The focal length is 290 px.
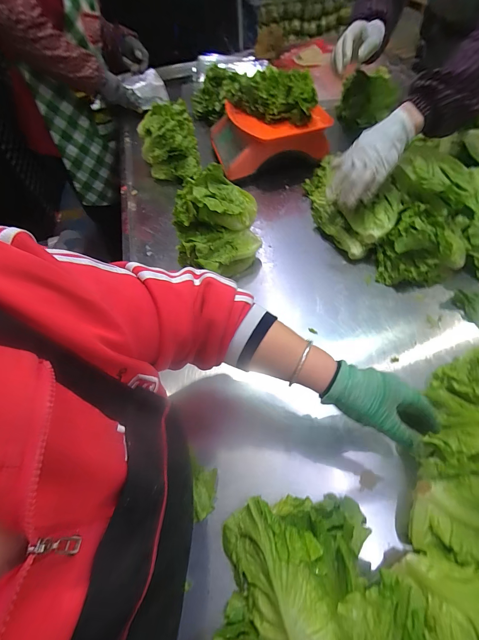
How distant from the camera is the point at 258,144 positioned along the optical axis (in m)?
0.755

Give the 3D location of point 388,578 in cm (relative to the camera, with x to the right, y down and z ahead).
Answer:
(16.2, 28.0, 31.8)

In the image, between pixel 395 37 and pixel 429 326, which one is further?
pixel 395 37

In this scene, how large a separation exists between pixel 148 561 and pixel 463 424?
393 mm

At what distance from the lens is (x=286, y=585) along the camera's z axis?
12.72 inches

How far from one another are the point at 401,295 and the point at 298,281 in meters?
0.206

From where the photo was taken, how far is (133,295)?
0.884 ft

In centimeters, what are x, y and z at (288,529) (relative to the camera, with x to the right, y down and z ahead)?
(5.9, 25.2, 35.2)

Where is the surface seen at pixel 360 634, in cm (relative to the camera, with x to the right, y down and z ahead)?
(12.3, 32.1, 30.0)

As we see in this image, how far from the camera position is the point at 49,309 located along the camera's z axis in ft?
0.649

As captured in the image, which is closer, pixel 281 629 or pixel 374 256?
pixel 281 629

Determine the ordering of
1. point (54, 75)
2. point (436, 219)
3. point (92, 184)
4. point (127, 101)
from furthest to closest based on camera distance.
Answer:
point (92, 184) → point (127, 101) → point (54, 75) → point (436, 219)

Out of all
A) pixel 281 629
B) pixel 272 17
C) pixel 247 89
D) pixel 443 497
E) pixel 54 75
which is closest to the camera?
pixel 281 629

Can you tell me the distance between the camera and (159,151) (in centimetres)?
78.8

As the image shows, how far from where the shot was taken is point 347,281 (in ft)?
2.019

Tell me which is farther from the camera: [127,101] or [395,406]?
[127,101]

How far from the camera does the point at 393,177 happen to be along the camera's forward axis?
63.0cm

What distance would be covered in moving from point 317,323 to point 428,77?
0.466m

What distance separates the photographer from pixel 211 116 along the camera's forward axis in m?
0.990

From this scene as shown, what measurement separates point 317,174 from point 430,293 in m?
0.395

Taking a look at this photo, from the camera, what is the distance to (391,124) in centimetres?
53.7

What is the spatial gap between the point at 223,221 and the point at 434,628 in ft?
2.020

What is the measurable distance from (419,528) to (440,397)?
0.170 meters
